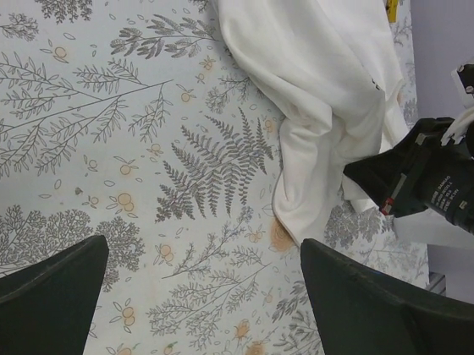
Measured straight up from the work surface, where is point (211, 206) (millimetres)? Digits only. 0
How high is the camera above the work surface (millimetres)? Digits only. 261
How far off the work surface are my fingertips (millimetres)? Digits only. 139
